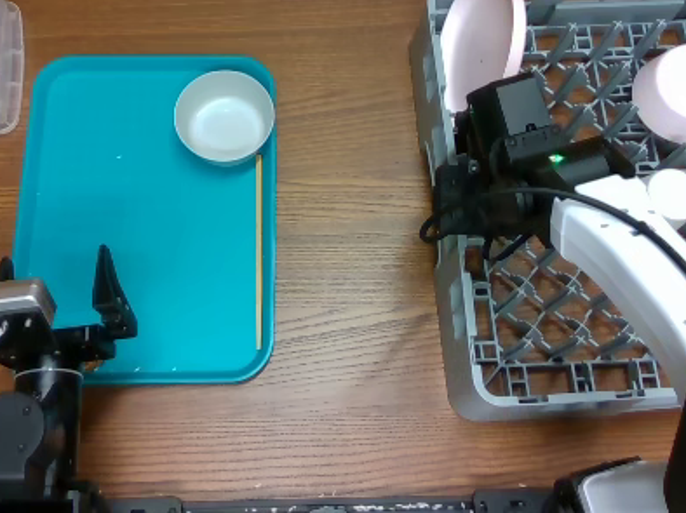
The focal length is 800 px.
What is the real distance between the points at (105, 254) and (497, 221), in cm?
36.1
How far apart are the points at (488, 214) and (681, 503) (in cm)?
30.2
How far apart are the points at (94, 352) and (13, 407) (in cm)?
12.5
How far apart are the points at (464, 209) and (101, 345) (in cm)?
36.1
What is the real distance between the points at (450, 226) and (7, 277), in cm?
42.6
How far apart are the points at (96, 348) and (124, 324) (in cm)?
3.2
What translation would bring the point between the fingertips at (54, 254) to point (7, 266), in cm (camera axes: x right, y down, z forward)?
-4.6, 1.2, 0.3
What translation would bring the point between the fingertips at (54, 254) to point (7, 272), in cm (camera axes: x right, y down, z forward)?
-4.5, 1.7, 0.2
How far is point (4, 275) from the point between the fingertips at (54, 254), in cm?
5.0
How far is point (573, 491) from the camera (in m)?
0.69
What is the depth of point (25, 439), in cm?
58.5
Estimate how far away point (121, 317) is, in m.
0.71
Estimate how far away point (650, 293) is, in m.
0.49
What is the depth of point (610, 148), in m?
0.60
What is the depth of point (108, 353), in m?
0.72
